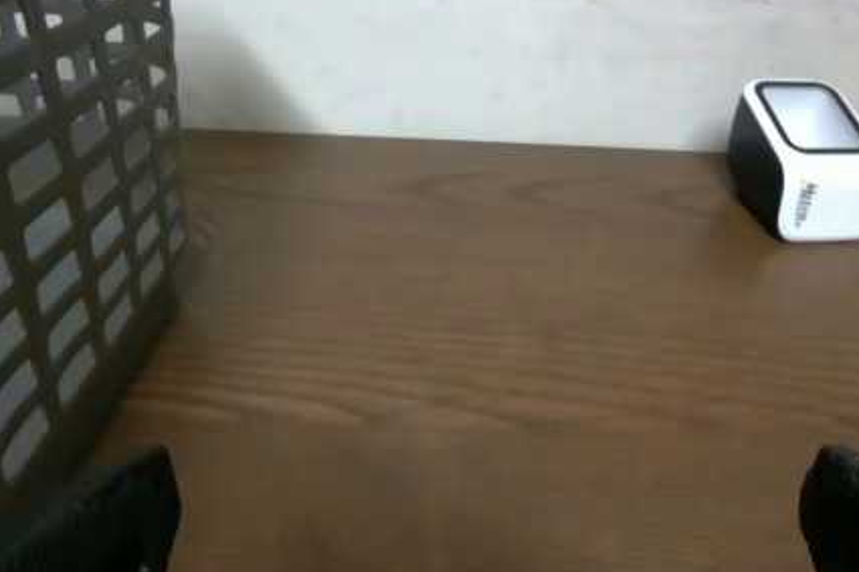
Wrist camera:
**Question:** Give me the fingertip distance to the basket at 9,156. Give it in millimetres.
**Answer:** Approximately 191 millimetres.

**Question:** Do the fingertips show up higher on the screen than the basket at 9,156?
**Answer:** No.

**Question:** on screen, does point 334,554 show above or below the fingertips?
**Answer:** Below.

